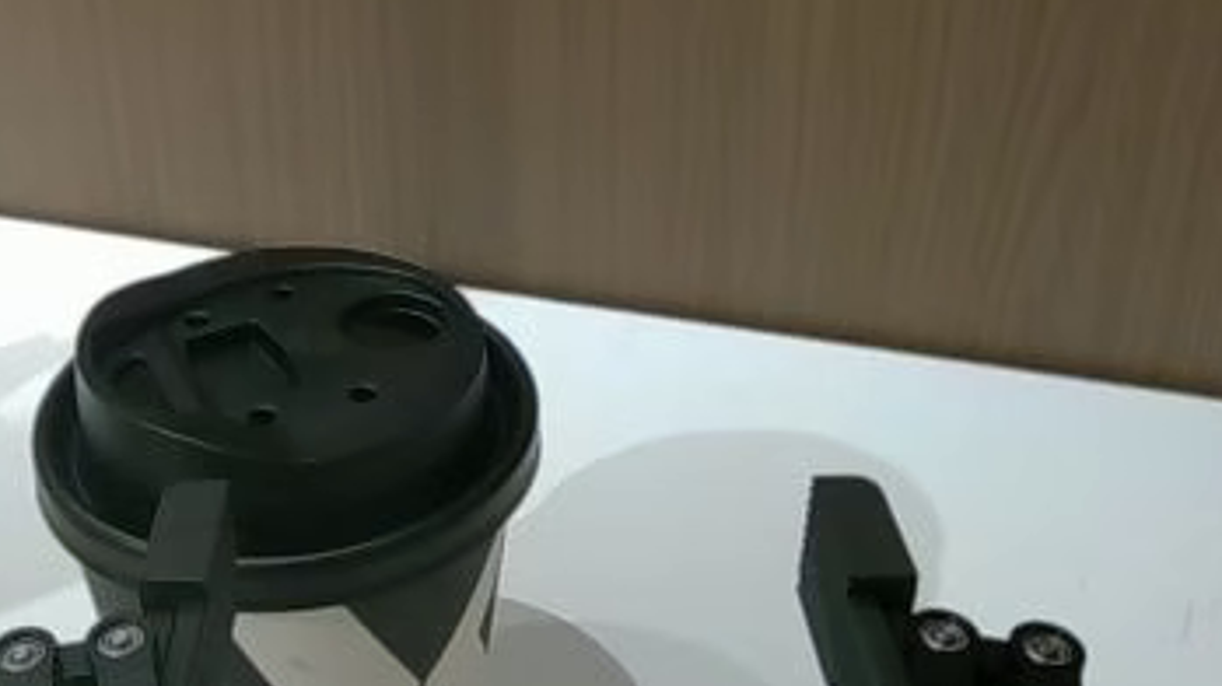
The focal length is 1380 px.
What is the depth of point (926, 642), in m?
0.150
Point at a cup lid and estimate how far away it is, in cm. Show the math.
Location: (330, 383)
Edge pixels: (36, 428), (533, 428)
Apparent span = 533 - 36 = 497 px
Physical span ≈ 8.7 cm
Distance from the camera = focal length × physical span / apparent span = 1380 × 8.7 / 497 = 24.2 cm
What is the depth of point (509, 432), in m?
0.237
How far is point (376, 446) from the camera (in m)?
0.219
